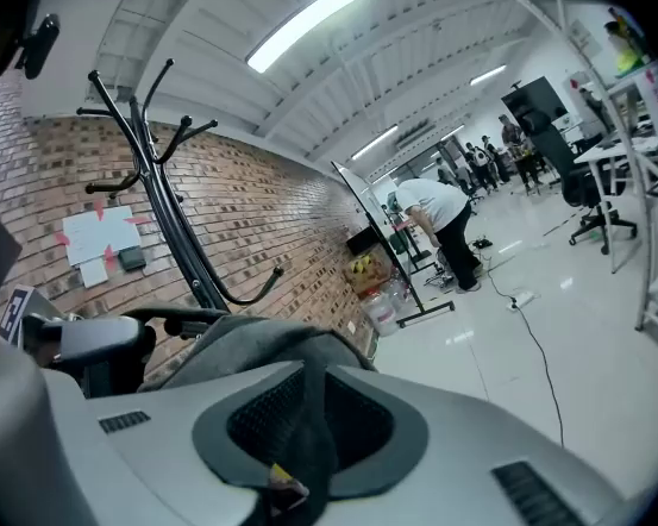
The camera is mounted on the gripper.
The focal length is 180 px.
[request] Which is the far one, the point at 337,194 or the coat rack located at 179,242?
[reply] point at 337,194
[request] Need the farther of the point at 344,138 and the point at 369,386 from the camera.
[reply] point at 344,138
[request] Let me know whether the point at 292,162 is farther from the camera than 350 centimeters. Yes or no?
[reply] No.
